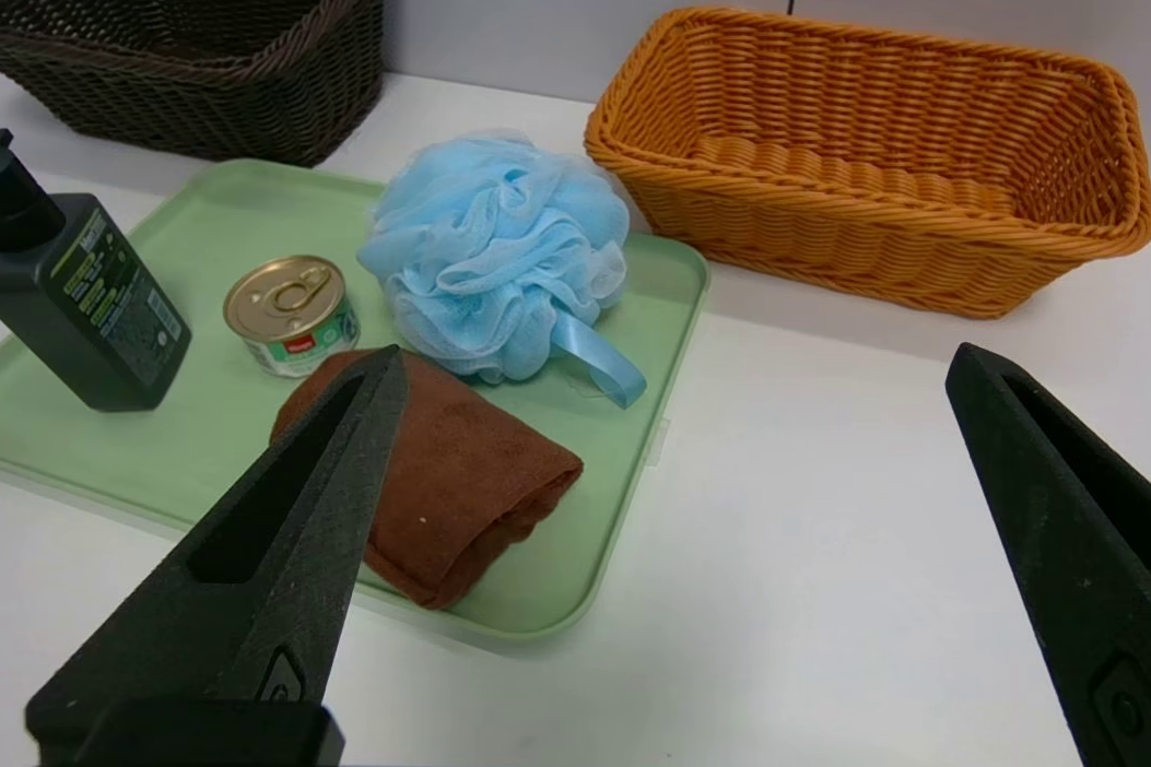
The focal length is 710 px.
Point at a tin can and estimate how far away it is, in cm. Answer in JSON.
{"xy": [289, 315], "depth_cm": 37.8}
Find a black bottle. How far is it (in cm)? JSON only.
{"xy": [61, 280], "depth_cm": 31.7}
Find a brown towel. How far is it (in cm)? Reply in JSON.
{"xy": [479, 476], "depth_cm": 29.0}
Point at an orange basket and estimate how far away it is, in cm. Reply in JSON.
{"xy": [901, 167], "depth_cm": 49.0}
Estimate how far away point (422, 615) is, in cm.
31.1
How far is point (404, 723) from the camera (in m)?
0.284
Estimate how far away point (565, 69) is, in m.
0.560
